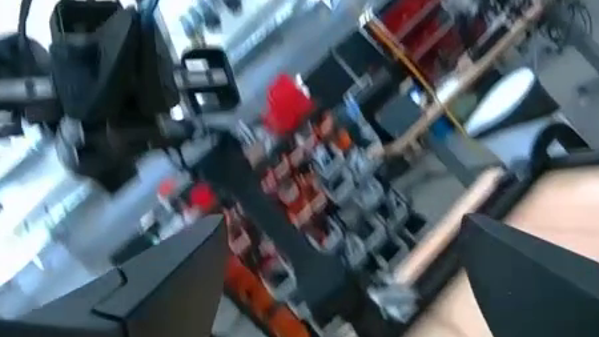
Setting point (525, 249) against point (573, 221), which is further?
point (573, 221)

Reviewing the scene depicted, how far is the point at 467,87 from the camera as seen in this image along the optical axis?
2.344 metres

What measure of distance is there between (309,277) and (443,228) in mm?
314

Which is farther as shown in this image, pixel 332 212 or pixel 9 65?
pixel 332 212

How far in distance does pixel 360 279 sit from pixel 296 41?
4152mm

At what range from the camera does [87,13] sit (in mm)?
310

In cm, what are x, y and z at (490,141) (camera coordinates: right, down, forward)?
(94.1, -13.2, 210.7)

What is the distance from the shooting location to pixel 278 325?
2636mm

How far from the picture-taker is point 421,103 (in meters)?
2.413

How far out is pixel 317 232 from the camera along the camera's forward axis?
227.4cm

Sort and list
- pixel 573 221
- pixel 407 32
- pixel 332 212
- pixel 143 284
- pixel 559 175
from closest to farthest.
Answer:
pixel 143 284, pixel 573 221, pixel 559 175, pixel 332 212, pixel 407 32

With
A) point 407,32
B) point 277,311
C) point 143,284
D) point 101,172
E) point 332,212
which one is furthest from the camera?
point 407,32

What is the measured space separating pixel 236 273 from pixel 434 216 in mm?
1529

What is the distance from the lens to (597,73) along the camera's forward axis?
292.5cm

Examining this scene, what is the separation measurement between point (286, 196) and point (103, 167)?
77.41 inches

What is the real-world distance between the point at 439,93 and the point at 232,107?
228.9 centimetres

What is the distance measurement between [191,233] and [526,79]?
2.355 metres

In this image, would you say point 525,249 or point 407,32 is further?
point 407,32

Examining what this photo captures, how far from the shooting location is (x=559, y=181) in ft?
2.062

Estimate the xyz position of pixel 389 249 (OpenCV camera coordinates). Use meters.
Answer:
(0.473, 0.426, 2.273)

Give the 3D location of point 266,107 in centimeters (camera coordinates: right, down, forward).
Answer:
(-17.6, -33.1, 232.0)

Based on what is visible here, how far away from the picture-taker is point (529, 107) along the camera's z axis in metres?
2.000

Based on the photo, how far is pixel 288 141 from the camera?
2.297m
